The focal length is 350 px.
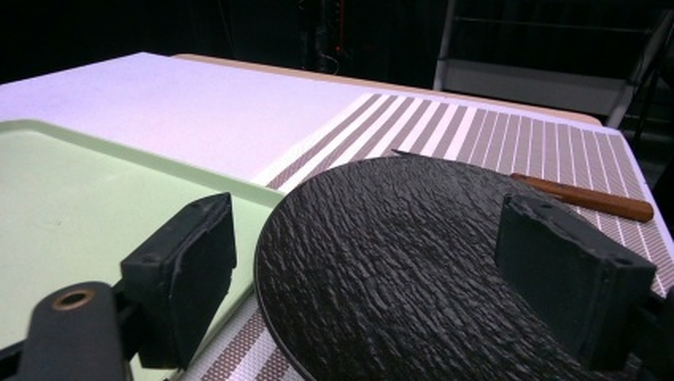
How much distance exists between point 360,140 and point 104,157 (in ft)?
0.81

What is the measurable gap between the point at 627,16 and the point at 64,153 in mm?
1799

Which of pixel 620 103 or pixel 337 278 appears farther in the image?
pixel 620 103

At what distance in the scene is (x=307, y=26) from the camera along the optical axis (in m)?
1.78

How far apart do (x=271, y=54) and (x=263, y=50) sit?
1.65 inches

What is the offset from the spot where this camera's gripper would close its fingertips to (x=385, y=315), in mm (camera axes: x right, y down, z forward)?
(16, 57, 63)

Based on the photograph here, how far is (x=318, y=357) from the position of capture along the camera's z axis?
0.14 metres

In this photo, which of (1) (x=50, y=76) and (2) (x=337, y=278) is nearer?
(2) (x=337, y=278)

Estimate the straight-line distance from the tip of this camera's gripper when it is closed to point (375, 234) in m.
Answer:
0.12

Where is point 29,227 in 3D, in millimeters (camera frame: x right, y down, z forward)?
(-218, 27, 244)

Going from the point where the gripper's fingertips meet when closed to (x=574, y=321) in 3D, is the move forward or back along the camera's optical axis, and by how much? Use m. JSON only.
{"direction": "back", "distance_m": 0.041}

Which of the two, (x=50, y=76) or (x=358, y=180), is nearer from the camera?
(x=358, y=180)

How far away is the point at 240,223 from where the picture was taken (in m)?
0.25

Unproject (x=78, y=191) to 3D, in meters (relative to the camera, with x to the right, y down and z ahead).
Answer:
(-0.211, 0.001, 0.281)

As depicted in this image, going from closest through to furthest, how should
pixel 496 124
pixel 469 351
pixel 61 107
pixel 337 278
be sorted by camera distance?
pixel 469 351
pixel 337 278
pixel 496 124
pixel 61 107

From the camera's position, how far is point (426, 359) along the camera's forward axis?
0.15 metres

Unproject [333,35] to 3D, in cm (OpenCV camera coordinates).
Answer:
(-2.0, -89.0, 198.6)

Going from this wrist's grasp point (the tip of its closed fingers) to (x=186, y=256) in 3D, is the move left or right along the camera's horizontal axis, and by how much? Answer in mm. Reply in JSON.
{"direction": "left", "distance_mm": 39}

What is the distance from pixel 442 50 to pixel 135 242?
1.65 meters

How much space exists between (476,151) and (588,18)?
4.898 ft

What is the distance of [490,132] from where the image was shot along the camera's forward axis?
375 millimetres

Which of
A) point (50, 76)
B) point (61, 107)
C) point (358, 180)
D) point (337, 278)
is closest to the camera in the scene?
point (337, 278)

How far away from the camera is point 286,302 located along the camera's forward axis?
169 mm

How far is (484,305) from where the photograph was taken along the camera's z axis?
181 mm

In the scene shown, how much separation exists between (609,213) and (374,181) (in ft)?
0.59

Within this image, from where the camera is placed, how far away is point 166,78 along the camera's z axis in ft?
1.77

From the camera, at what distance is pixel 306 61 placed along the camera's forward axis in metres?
1.83
